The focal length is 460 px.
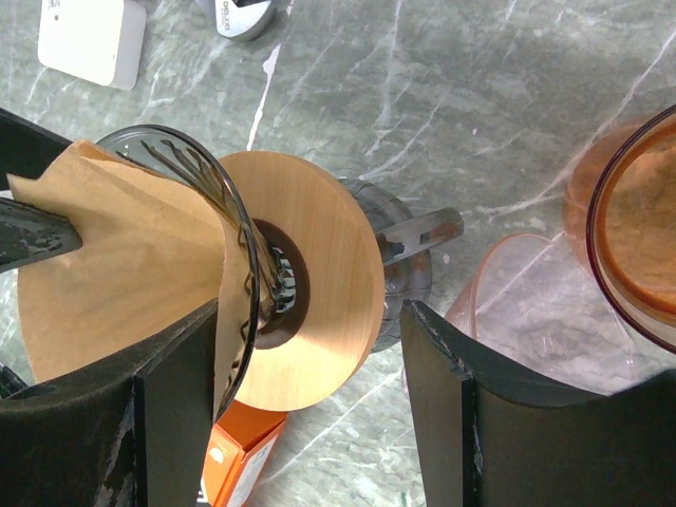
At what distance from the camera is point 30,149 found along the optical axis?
0.627ft

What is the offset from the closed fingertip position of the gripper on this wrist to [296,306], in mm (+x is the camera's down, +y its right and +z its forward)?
(5, -11, 51)

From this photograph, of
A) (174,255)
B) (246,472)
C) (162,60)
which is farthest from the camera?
(162,60)

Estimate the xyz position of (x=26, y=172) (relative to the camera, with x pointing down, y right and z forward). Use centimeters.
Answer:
(-3.5, -13.6, 19.7)

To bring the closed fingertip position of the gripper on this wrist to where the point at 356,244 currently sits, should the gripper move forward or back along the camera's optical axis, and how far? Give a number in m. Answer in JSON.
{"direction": "forward", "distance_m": 0.036}

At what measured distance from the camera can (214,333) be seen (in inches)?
5.07

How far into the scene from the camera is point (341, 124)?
0.297m

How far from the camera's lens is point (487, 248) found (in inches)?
10.42

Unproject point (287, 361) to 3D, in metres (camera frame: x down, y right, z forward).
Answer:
(0.049, -0.023, 0.206)

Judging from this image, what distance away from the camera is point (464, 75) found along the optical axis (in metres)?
0.259

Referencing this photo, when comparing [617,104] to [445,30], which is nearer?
[617,104]

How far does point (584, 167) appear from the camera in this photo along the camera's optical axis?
23.1 cm

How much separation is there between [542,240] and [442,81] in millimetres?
106

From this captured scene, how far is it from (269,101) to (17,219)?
200 millimetres

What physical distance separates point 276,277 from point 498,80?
16.5 centimetres

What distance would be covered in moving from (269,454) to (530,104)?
1.011 feet

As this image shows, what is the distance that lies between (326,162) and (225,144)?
0.088 meters

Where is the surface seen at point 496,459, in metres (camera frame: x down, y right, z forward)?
(0.029, 0.022, 0.064)

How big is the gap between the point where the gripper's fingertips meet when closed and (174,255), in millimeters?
60

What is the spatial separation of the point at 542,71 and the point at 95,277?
0.777 ft

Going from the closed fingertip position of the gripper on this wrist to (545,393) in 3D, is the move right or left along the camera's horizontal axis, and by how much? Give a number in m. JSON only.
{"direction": "right", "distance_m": 0.040}

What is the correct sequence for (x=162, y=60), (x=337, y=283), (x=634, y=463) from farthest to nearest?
(x=162, y=60), (x=337, y=283), (x=634, y=463)

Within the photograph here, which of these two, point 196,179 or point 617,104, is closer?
point 196,179

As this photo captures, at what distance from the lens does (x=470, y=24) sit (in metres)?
0.254

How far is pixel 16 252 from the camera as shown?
0.163 metres

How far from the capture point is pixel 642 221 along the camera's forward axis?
0.750 ft

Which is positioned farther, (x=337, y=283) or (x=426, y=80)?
(x=426, y=80)
